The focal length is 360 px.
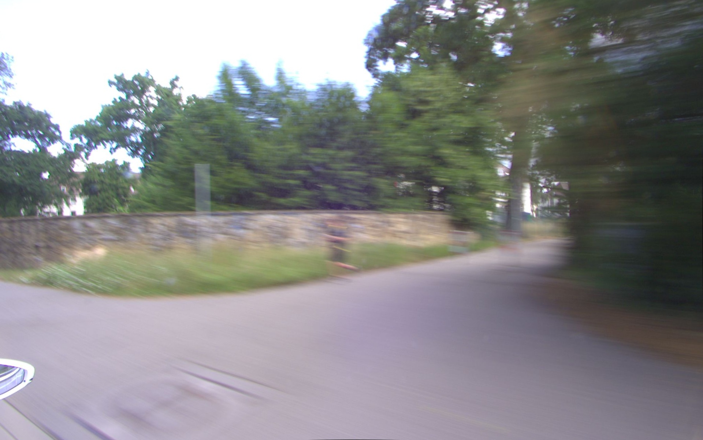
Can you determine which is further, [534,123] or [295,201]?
[295,201]

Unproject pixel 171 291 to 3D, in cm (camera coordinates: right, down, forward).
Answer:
(-390, 134, 776)

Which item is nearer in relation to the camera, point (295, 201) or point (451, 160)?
point (295, 201)

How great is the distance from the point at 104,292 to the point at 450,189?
548 inches

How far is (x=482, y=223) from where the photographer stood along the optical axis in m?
17.5

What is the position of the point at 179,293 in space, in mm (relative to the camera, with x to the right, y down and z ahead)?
(-3670, 1365, 7676)

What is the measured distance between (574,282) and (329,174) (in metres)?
10.3

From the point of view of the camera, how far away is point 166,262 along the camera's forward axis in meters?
8.71

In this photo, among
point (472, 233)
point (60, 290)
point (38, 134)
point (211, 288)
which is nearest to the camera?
point (211, 288)

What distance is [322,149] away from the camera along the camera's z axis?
14798mm

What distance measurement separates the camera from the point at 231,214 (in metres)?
13.2

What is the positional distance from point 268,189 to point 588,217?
458 inches

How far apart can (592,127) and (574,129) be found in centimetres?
43

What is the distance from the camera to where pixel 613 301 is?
226 inches

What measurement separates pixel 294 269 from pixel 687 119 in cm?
769

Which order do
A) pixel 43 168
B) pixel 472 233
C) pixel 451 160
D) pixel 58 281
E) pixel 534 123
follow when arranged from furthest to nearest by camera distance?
pixel 43 168 > pixel 472 233 > pixel 451 160 > pixel 58 281 > pixel 534 123

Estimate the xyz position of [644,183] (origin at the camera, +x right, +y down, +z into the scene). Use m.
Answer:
(3.04, -0.43, 3.73)

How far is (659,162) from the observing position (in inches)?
169

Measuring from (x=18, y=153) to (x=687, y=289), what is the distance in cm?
5331

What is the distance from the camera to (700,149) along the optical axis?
11.3 ft

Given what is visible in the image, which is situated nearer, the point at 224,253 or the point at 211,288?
the point at 211,288

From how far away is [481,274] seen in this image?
8780 millimetres

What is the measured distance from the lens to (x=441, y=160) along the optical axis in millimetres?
18706
